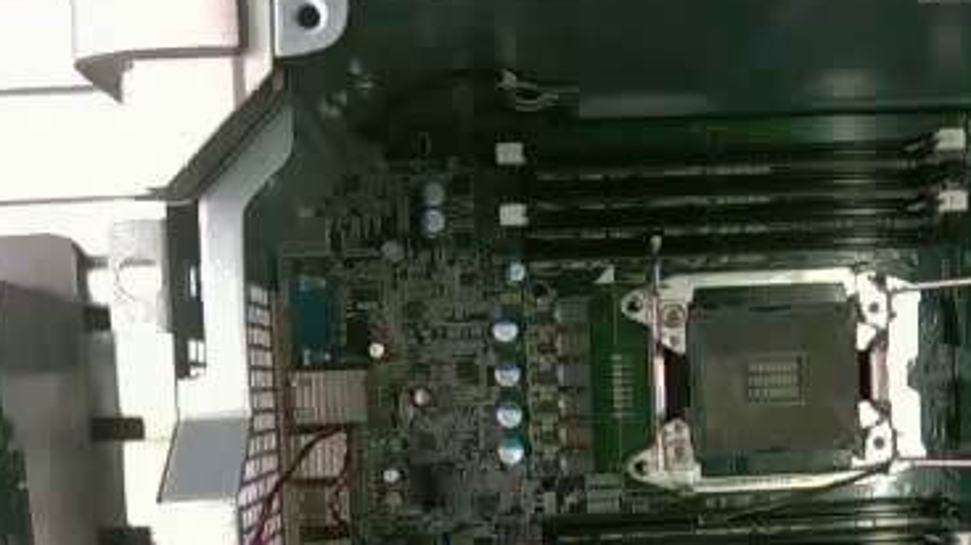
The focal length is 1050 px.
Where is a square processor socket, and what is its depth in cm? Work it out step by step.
Location: (776, 361)
Edge pixels: (775, 289), (775, 469)
Size in pixels = 469 - 289 = 180 px
Physical size ~ 6.2 cm
Depth = focal length * physical size / size in pixels = 1050 * 6.2 / 180 = 36.2 cm
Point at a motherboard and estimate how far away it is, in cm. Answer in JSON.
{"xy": [758, 432], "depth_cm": 36.0}
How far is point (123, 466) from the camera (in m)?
0.374
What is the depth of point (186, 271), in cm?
22.2
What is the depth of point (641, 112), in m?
0.348
